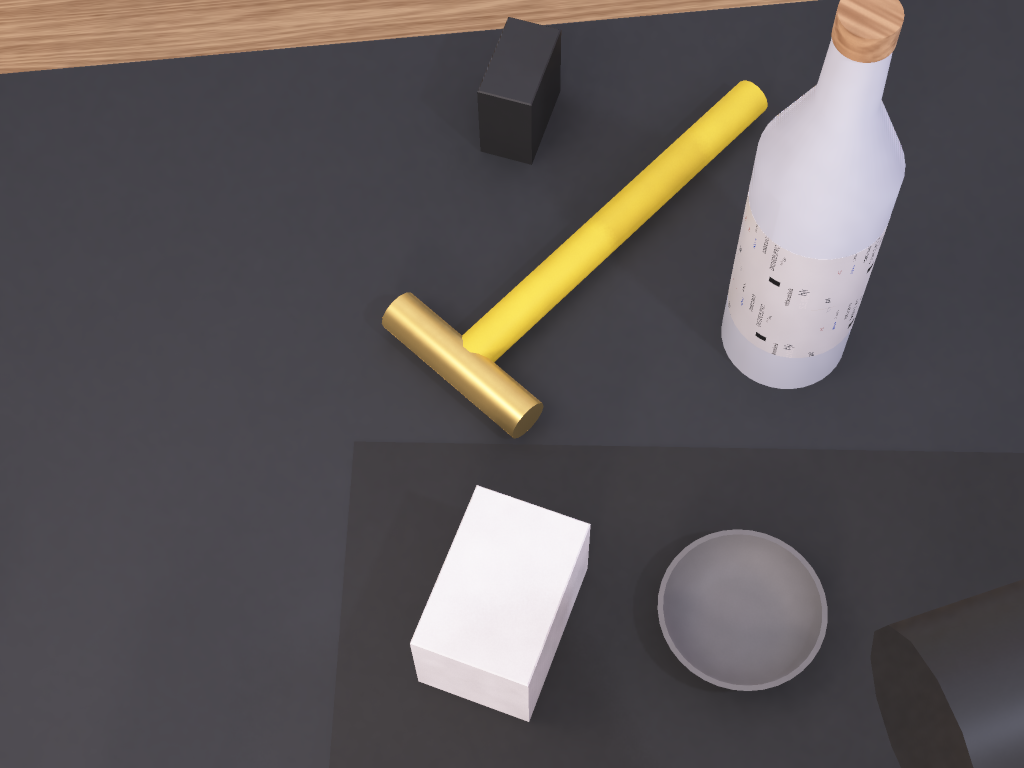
[INFO] the box @ (519, 90) observed depth (cm): 101.6
[INFO] the bottle @ (817, 209) depth (cm): 82.3
[INFO] 3D dist the spot at (659, 241) to the box @ (519, 90) (cm): 13.0
[INFO] the bowl @ (742, 610) distance from lens (cm): 92.3
